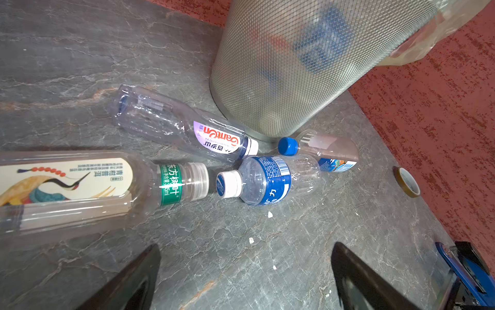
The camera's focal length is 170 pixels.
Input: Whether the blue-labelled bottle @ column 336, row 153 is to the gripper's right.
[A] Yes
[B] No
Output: [A]
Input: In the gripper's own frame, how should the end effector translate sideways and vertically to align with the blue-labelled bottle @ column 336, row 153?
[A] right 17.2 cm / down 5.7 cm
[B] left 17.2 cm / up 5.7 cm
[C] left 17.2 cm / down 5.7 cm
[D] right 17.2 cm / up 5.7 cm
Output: [A]
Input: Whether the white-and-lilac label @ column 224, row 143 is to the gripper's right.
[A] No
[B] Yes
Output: [A]
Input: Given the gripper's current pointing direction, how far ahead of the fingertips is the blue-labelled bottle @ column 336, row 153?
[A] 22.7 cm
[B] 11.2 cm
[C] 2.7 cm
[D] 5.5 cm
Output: [A]
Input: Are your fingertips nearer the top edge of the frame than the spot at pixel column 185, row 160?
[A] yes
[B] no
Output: [B]
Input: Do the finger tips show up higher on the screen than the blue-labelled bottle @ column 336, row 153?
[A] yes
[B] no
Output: [B]
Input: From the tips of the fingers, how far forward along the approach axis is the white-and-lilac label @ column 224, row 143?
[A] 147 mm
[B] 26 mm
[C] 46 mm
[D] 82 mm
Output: [A]
